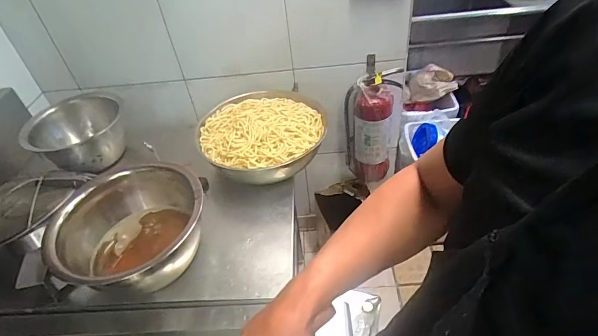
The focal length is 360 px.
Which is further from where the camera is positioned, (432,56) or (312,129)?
(432,56)

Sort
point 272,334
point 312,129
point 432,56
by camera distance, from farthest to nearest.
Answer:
point 432,56
point 312,129
point 272,334

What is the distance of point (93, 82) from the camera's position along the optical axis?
1.332 m

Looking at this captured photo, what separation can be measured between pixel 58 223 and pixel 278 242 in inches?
17.51

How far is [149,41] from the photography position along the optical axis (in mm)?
1265

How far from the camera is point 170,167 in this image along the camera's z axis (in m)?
0.855

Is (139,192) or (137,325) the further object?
(139,192)

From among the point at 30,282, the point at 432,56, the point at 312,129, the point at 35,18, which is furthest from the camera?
the point at 432,56

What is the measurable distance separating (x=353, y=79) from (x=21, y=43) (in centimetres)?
114.9

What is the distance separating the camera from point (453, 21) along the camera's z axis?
1.663m

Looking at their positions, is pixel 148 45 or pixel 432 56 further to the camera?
pixel 432 56

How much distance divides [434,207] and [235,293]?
0.494 m

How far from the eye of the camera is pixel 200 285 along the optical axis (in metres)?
0.774

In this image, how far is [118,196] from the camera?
2.701 ft

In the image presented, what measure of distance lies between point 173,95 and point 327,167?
2.209 ft

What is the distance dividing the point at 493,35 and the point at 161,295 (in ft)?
6.187

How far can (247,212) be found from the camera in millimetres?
947

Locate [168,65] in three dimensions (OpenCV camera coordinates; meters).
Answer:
(-0.492, -0.389, 1.376)

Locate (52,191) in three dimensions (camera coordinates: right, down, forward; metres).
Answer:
(-0.600, 0.058, 0.885)

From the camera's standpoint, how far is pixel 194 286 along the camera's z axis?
0.770 meters

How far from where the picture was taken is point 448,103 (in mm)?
1675

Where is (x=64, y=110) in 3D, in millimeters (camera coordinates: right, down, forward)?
(-706, -173, 1095)

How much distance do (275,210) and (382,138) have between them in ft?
1.917
